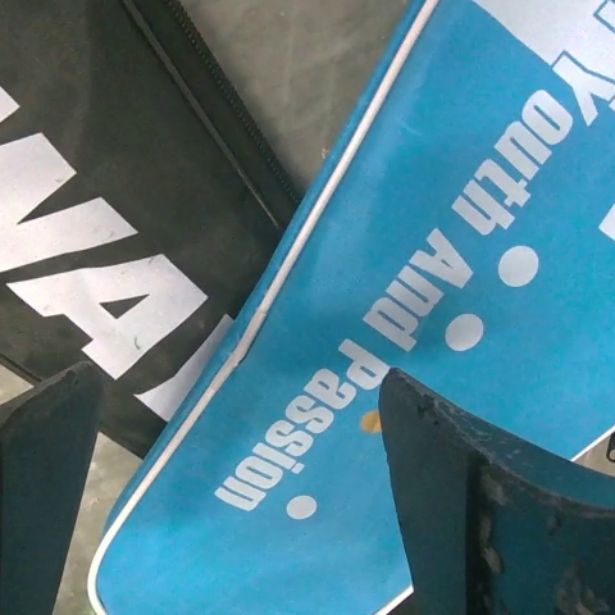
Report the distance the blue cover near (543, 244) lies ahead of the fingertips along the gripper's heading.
3.5 centimetres

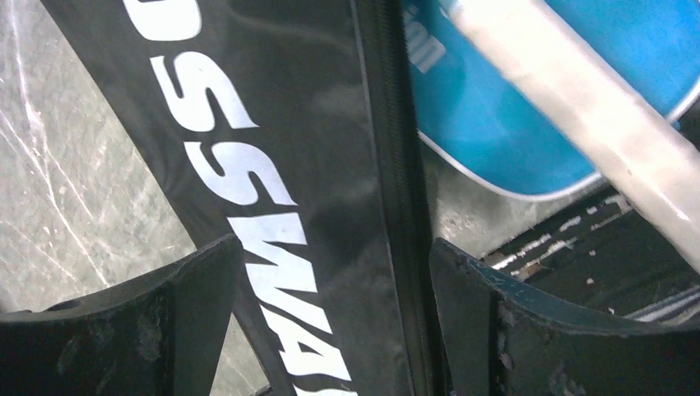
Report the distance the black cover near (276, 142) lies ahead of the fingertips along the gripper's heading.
4.1 centimetres

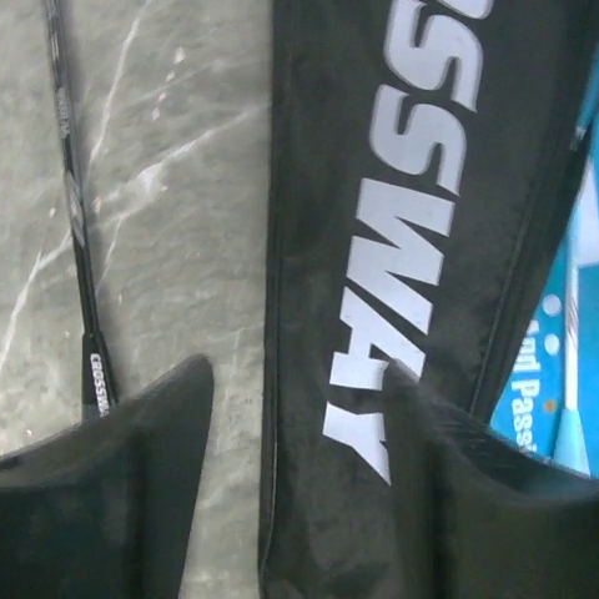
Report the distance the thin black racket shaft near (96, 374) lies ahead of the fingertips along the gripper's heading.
5.6 centimetres

